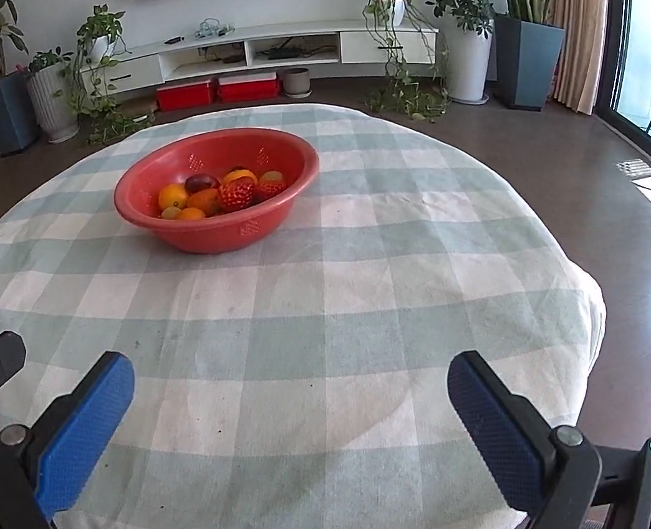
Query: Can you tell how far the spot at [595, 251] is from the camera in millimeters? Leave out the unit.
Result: 1061
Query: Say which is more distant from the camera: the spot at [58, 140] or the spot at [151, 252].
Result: spot at [58, 140]
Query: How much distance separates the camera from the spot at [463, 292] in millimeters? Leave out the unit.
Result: 287
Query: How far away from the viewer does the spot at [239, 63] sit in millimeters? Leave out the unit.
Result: 1900
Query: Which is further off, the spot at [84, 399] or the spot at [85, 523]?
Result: spot at [85, 523]
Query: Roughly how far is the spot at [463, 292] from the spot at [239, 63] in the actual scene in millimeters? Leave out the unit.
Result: 2067
